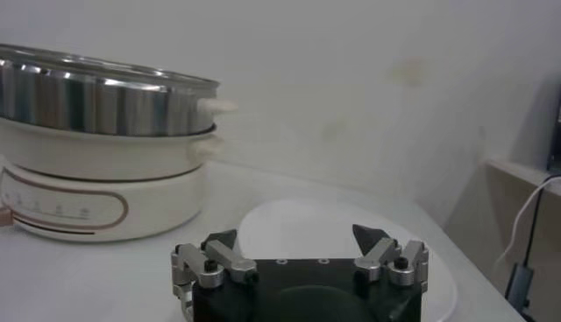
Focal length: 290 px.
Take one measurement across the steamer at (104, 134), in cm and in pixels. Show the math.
True size ≈ 22.3 cm
Endpoints: (86, 241), (117, 62)
Size in the image = √((117 - 86)² + (241 - 62)²) = 182 px
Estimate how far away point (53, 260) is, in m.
0.33
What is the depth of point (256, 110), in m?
0.76
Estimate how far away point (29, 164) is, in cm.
33.1
